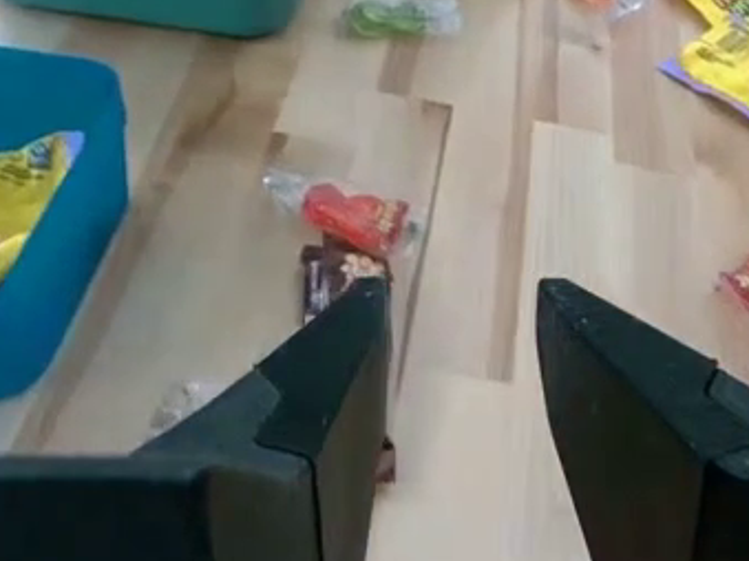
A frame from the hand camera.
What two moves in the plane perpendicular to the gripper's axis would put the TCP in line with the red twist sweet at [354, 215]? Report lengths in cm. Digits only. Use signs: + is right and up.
-3.1, -6.7
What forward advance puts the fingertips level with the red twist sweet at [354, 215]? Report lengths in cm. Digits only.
19.8
